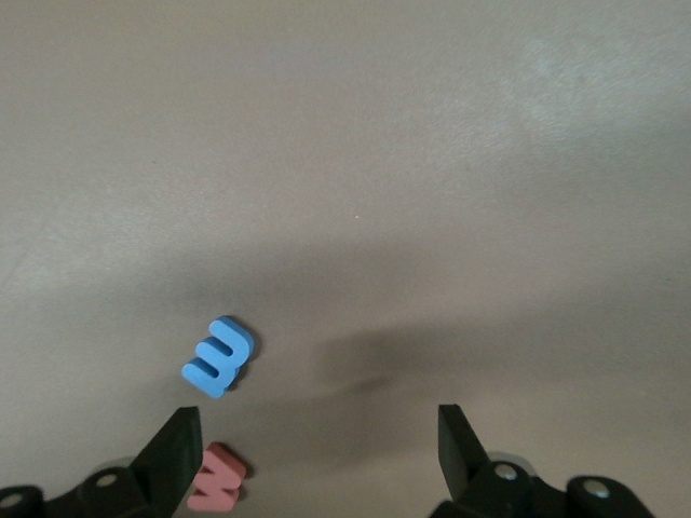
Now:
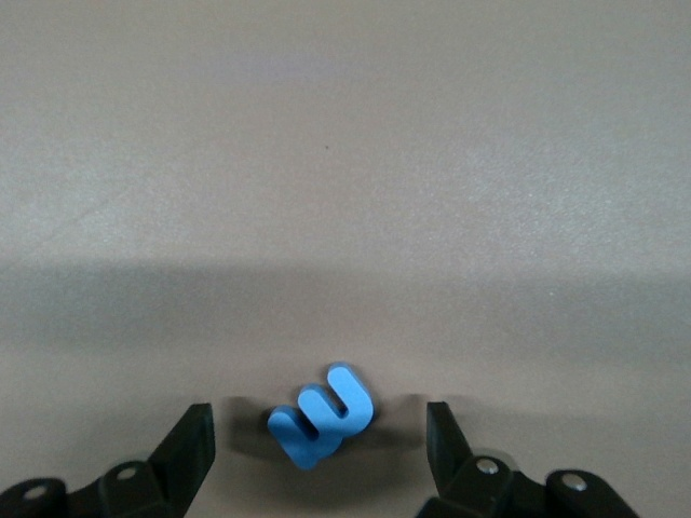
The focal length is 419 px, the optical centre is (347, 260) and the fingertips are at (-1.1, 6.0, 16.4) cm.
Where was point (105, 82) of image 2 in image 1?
out of view
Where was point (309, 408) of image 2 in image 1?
[205, 355]
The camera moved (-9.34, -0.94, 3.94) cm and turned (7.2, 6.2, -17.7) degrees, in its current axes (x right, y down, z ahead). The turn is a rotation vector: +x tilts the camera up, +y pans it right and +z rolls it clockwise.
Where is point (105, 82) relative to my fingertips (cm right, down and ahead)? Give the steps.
In image 1: out of view, so can't triangulate
Depth by eye ≈ 16.2 cm
Right of the camera ≈ -9.5 cm
Down from the camera ≈ -7.0 cm
Offset = (right, down, depth) - fingertips = (-9.5, -7.0, 16.2) - (-1.1, 6.0, 16.4) = (-8.4, -13.0, -0.2) cm
Between the fingers? no
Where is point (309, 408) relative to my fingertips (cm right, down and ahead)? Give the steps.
In image 1: (205, 355)
Lens distortion: small
Without the rotation = (205, 355) rotated by (-7.2, -6.2, 17.7) degrees = (115, 358)
Parallax in x = 115 - 309 = -194 px
Pixels from centre = 115 - 347 = -232 px
Depth = (focal length * move right - pixels from centre * move ahead) / parallax = (419 * (-9.34) - (-232) * 3.94) / (-194) = (-3913.46 - (-914.08)) / (-194) = -2999.38 / (-194) = 15.5 cm
Right of the camera = (x - centre x) * depth / focal length = (309 - 347) * 15.5 / 419 = -1.4 cm
Down from the camera = (y - centre y) * depth / focal length = (408 - 260) * 15.5 / 419 = 5.5 cm
Offset = (right, down, depth) - fingertips = (-1.4, 5.5, 15.5) - (-1.1, 6.0, 16.4) = (-0.3, -0.5, -0.9) cm
Between the fingers? yes
